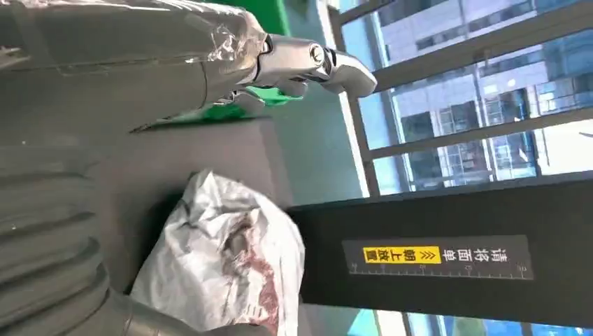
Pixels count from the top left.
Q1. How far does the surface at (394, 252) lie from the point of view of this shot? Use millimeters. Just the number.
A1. 382

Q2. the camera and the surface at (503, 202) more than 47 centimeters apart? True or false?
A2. false

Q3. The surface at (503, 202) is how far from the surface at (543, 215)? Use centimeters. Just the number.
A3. 3.6

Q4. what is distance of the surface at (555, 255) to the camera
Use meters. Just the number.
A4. 0.293

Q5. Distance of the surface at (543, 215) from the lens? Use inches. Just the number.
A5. 11.5

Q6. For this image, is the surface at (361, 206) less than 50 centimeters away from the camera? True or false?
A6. true

